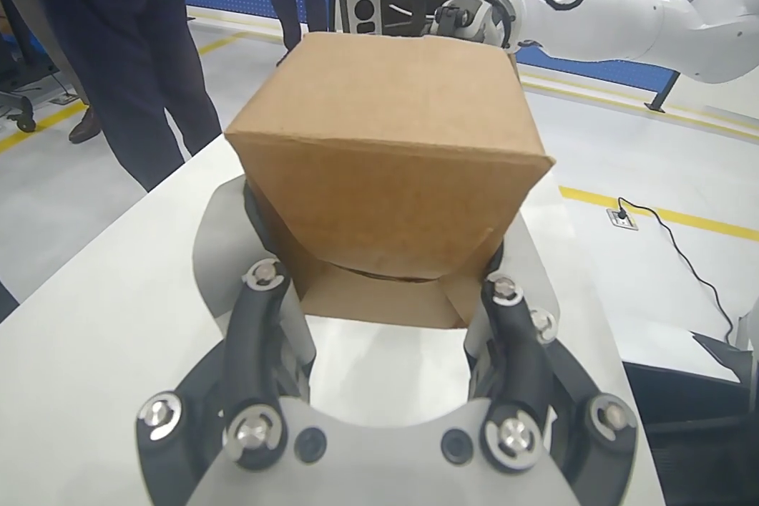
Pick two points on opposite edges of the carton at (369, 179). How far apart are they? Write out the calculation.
Physical size ~ 6.8 cm
Edge pixels: (244, 172), (531, 188)
Size in pixels = sqrt((531 - 244)**2 + (188 - 172)**2) = 287 px
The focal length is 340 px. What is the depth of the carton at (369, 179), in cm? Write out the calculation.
Distance = focal length * physical size / size in pixels = 340 * 6.8 / 287 = 8.1 cm
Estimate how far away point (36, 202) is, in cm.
120.6
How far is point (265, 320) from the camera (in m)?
0.078
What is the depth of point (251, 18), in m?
3.081
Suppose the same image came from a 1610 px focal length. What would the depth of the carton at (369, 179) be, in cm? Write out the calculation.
Distance = focal length * physical size / size in pixels = 1610 * 6.8 / 287 = 38.1 cm
